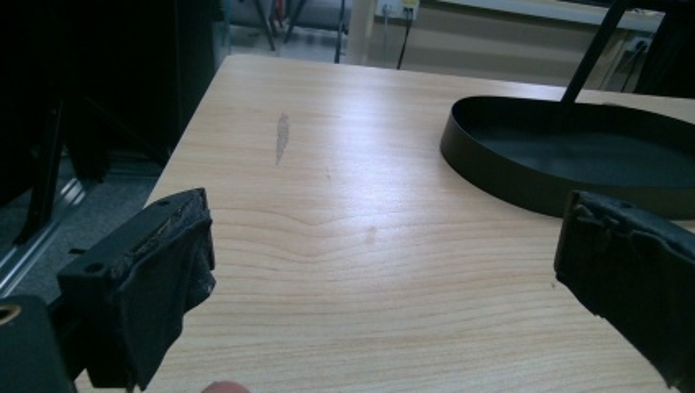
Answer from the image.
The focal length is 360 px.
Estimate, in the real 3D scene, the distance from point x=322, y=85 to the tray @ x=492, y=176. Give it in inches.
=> About 9.4 inches, straight-line.
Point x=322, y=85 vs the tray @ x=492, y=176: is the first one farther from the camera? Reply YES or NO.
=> YES
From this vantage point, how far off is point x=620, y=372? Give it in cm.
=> I'd say 14.6 centimetres.
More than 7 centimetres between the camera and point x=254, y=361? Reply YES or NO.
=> YES
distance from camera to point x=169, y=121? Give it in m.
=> It's roughly 1.162 metres from the lens.
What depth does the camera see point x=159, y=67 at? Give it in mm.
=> Close to 1068 millimetres.
